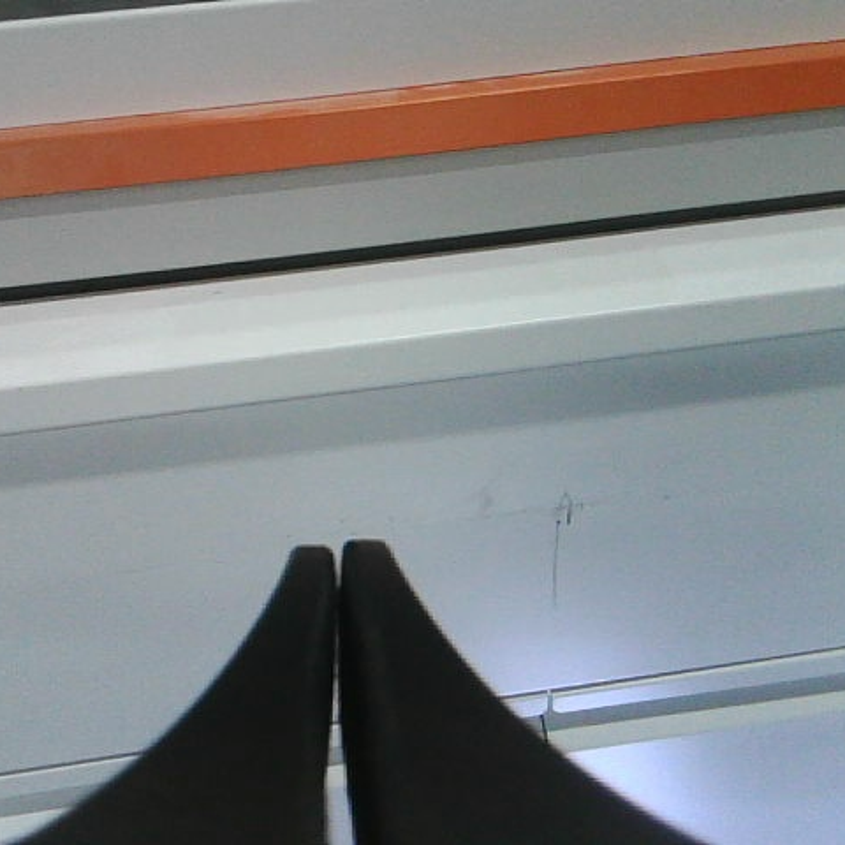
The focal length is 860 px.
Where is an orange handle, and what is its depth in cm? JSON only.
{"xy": [360, 127], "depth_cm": 31.7}
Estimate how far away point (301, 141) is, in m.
0.317
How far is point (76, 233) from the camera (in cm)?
33.7
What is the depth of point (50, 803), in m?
0.396
